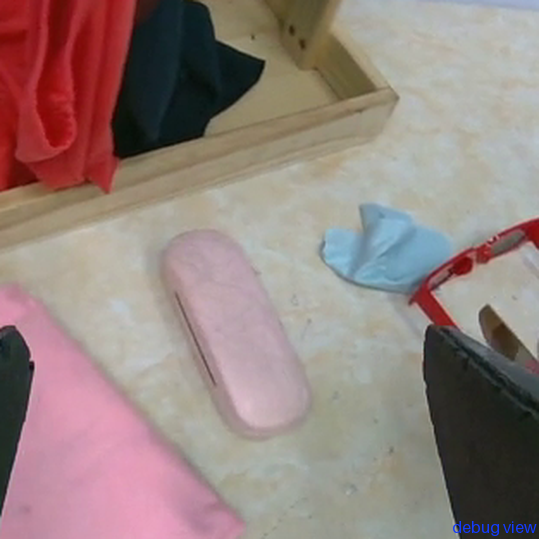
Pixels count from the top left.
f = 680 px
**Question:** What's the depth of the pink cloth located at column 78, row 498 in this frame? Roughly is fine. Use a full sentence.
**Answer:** Seen from the camera, the pink cloth located at column 78, row 498 lies at a depth of 39 cm.

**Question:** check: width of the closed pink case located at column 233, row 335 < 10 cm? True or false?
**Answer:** True.

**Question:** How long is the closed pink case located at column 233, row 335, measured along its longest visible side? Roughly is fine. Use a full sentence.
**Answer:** Measured along its longest side, the closed pink case located at column 233, row 335 is about 16 cm.

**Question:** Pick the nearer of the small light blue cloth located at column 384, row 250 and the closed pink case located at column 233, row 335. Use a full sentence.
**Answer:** For the small light blue cloth located at column 384, row 250 versus the closed pink case located at column 233, row 335, closer to the camera is the closed pink case.

